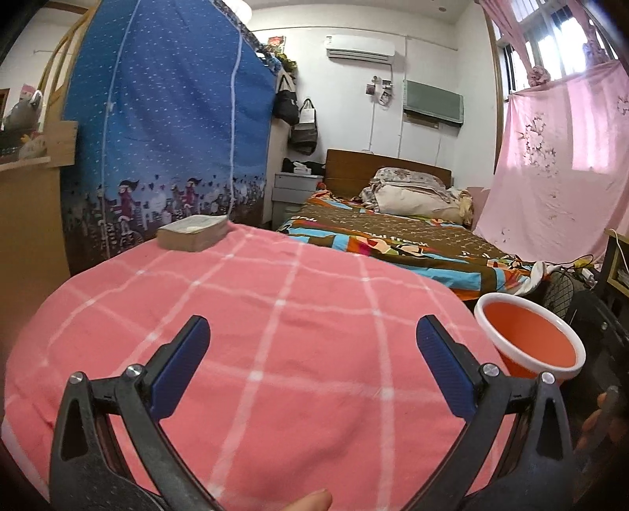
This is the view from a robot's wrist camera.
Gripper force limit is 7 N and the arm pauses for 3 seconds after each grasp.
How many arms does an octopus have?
An octopus has eight arms.

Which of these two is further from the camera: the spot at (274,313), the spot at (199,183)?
the spot at (199,183)

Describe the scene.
A bedroom is seen past two dark gripper jaws, with a pink checked cloth spread over a surface in front. Behind it are a bed with a patterned brown cover, a tall blue fabric hanging or cover, and a pink curtain by a window. A white air conditioner is mounted on the far wall.

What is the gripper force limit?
The gripper force limit is 7 N.

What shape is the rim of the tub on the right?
The rim of the tub is round.

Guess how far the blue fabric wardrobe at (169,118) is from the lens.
70.2 cm

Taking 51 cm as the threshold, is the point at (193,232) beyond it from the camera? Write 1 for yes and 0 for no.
0

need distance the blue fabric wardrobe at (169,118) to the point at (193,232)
67.2 cm

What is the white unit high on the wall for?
Cooling the room

